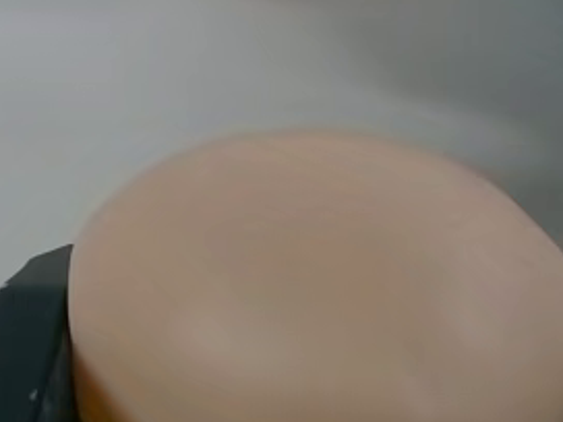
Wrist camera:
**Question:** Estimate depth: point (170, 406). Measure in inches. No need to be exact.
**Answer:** 3 inches

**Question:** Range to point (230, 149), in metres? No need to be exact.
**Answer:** 0.08 metres

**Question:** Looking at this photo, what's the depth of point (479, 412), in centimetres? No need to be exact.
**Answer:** 7 centimetres

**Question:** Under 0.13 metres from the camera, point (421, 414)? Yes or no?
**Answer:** yes

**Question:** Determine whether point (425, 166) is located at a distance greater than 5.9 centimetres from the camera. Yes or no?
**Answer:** yes

